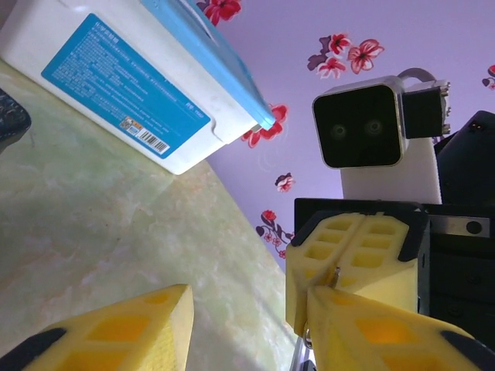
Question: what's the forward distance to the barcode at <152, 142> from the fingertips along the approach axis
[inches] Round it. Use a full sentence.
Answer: The approach-axis offset between the TCP and the barcode at <152, 142> is 13in.

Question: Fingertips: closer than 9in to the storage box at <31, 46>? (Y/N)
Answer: N

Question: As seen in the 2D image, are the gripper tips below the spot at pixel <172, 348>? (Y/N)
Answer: N.

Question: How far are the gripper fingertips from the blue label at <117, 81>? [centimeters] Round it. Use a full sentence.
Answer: Right now, the blue label at <117, 81> is 35cm from the gripper tips.

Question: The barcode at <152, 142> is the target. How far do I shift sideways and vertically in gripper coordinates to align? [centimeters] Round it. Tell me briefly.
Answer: Move the gripper 14cm to the left and 9cm down.

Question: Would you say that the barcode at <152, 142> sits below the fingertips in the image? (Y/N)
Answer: N.

